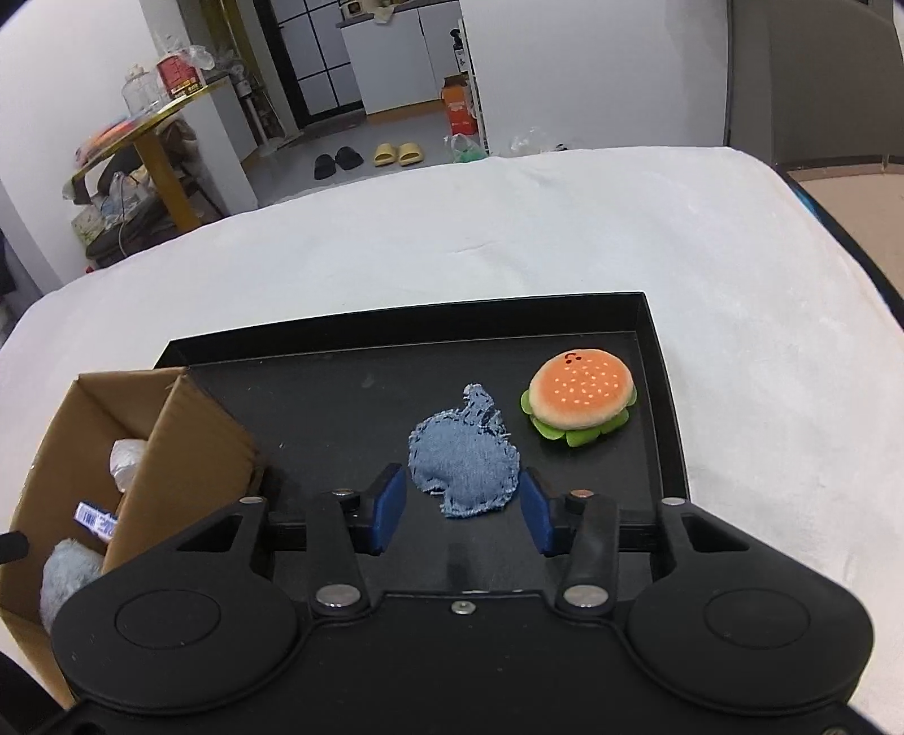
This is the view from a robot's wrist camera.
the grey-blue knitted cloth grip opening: 2 inches.
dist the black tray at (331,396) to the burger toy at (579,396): 7 inches.
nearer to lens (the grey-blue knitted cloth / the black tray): The grey-blue knitted cloth.
